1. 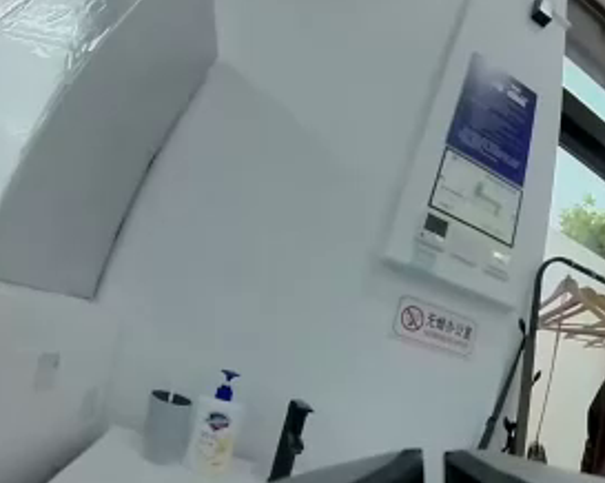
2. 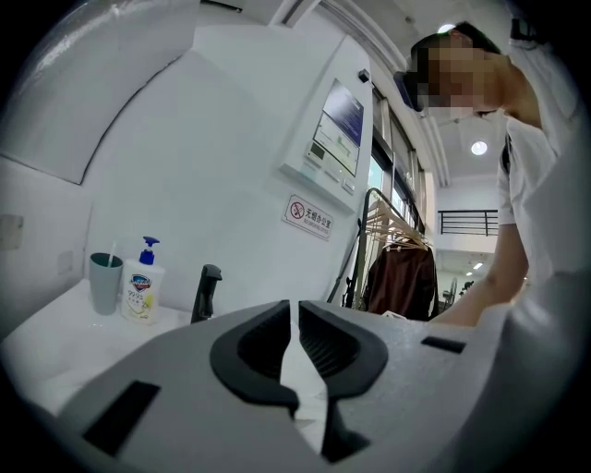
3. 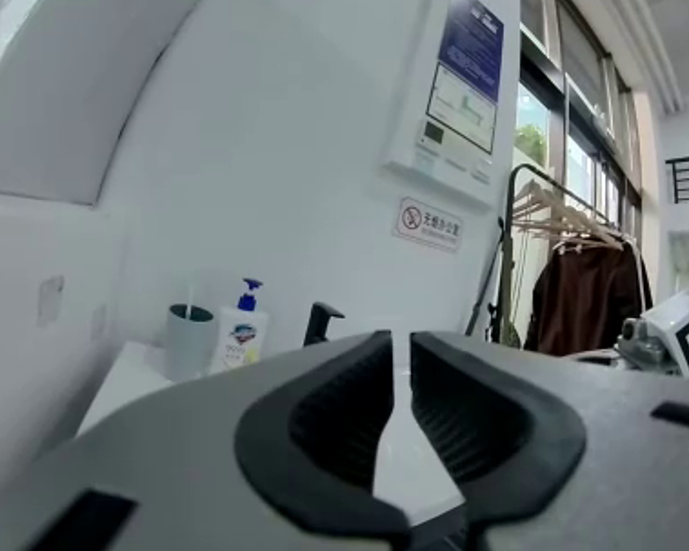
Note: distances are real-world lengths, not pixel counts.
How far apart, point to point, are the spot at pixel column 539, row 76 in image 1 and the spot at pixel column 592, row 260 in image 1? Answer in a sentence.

The distance of the spot at pixel column 539, row 76 in image 1 from the spot at pixel column 592, row 260 in image 1 is about 40.4in.

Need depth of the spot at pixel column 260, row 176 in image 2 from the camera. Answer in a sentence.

The estimated depth of the spot at pixel column 260, row 176 in image 2 from the camera is 17.8in.

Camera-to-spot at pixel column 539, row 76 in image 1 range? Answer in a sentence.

As far as I can tell, the spot at pixel column 539, row 76 in image 1 is 42.9in from the camera.

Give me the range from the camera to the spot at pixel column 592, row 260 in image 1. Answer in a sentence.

The depth of the spot at pixel column 592, row 260 in image 1 is 52.3in.

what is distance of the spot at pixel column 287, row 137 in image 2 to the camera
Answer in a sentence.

The camera is separated from the spot at pixel column 287, row 137 in image 2 by 19.4in.

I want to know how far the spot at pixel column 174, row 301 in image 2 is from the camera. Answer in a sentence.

The range from the camera to the spot at pixel column 174, row 301 in image 2 is 12.4in.

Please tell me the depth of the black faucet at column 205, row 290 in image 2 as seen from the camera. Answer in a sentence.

The depth of the black faucet at column 205, row 290 in image 2 is 10.9in.

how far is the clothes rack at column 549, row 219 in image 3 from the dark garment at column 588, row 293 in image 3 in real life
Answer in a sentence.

The actual distance between the dark garment at column 588, row 293 in image 3 and the clothes rack at column 549, row 219 in image 3 is close to 17.8in.

